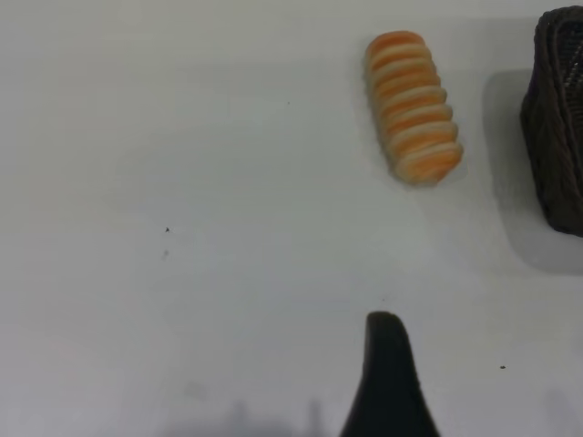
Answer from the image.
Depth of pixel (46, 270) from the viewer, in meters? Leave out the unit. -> 0.462
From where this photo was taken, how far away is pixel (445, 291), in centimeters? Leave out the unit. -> 47.0
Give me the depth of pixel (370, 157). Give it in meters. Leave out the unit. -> 0.509
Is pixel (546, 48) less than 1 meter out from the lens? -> Yep
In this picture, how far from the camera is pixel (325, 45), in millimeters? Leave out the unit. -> 546
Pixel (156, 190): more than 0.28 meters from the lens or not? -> Yep
